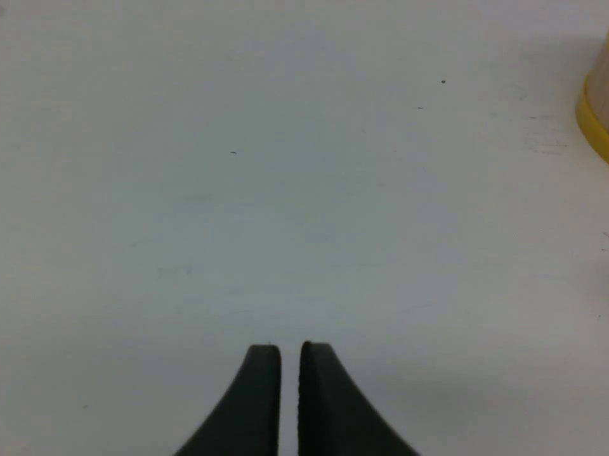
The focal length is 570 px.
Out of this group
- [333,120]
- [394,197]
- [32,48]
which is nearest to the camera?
[394,197]

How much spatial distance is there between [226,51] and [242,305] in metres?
0.265

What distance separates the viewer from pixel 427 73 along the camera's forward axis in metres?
0.455

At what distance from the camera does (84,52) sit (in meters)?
0.443

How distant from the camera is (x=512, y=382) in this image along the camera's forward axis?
0.819 feet

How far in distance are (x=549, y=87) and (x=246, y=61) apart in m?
0.232

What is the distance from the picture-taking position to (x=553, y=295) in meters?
0.289

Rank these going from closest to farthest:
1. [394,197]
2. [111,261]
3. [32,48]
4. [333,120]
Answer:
1. [111,261]
2. [394,197]
3. [333,120]
4. [32,48]

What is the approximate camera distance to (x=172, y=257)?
0.288m

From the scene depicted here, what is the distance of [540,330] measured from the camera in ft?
0.893

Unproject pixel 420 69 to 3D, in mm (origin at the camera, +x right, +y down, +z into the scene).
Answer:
(91, -124, 458)

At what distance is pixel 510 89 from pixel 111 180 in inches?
11.78

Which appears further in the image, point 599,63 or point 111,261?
point 599,63

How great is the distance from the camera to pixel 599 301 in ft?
0.948

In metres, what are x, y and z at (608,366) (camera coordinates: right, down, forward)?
(0.132, 0.061, 0.260)

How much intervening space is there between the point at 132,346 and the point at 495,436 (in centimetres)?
15.4

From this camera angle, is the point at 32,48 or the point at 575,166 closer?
the point at 575,166

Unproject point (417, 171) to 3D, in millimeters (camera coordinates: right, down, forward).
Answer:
(69, -35, 357)

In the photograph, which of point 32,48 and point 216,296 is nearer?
point 216,296

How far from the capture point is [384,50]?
0.479 meters

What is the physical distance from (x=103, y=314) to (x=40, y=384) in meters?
0.041

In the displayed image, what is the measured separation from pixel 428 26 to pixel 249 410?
19.37 inches

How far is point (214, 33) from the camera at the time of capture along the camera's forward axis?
48.2 cm
